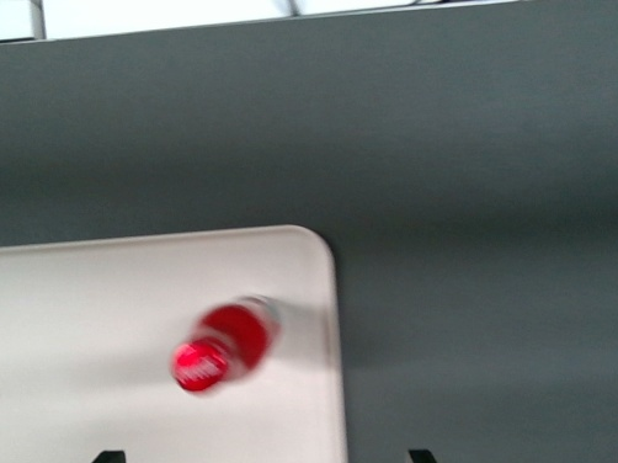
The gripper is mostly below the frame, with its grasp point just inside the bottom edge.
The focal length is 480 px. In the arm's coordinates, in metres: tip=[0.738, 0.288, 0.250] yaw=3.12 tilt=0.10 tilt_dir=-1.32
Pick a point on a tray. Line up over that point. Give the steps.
Tray: pixel (40, 370)
Where the gripper would land: (290, 347)
Offset right in the image ≈ -0.225 m
Offset up in the image ≈ -0.017 m
Image right, in the arm's axes = (cos(yaw), sin(yaw)) = (cos(3.12), sin(3.12)) = (-1.000, 0.022)
Image up, in the arm's axes = (-sin(yaw), cos(yaw)) = (-0.022, -1.000)
Move = offset right × image right + offset up × image up = -0.225 × (-1.000, 0.022) + (-0.017) × (-0.022, -1.000) = (0.225, 0.012) m
New position = tip + move = (0.738, 0.288) + (0.225, 0.012) = (0.963, 0.300) m
Distance to move = √(0.225² + 0.012²) = 0.225 m
Lined up to begin with (within 0.02 m)? 0.225 ≥ 0.02, so no
